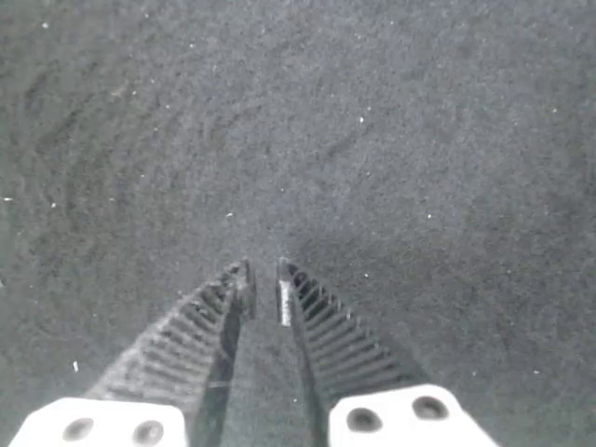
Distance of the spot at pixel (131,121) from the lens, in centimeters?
13.6 centimeters.
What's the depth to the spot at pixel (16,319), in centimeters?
15.0 centimeters.
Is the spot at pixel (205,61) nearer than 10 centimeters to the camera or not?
No.
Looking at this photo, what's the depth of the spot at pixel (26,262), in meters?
0.146 meters.
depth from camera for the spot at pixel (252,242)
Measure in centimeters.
13.9 centimeters.
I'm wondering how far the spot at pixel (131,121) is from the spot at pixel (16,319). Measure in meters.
0.082 meters.
